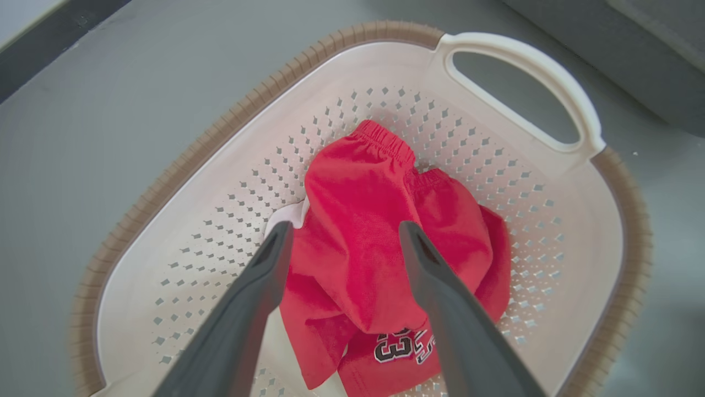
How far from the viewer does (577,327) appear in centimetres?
15.2

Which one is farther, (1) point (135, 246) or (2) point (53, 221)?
(2) point (53, 221)

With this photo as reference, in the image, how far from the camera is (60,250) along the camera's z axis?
0.340 m

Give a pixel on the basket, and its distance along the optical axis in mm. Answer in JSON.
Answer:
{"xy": [221, 182], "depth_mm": 190}

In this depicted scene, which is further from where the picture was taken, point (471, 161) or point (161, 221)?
point (471, 161)

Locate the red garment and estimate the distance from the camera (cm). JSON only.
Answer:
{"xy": [364, 188], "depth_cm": 21.6}

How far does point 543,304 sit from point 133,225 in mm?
268

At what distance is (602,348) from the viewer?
5.09 inches

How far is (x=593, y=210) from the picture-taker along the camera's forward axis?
0.166 metres

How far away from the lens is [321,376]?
223 mm

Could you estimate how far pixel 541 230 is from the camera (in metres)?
0.207

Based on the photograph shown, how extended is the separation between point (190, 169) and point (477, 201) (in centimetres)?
23.3

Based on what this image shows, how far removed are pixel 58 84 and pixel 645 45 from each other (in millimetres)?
770

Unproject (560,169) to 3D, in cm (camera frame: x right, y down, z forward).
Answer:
(13.9, -1.6, 17.7)

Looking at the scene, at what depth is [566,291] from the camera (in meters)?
0.173

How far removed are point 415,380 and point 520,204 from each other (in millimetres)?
169

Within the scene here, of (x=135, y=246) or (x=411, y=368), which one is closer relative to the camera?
(x=135, y=246)

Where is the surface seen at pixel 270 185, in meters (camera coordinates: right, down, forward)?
(-0.071, -0.006, 0.236)

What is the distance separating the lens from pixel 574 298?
165mm
